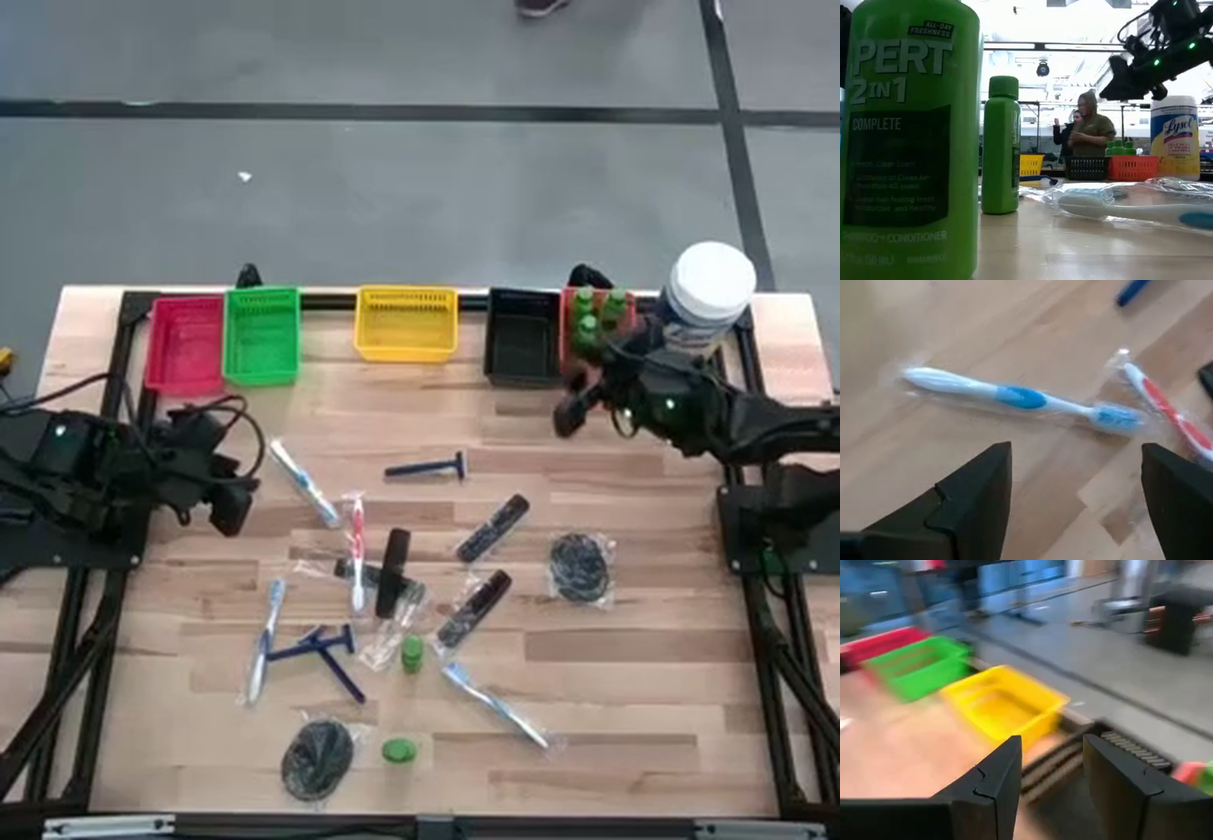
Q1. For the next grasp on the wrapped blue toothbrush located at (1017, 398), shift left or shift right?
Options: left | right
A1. left

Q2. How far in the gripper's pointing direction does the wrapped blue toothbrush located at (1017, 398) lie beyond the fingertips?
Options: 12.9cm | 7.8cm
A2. 12.9cm

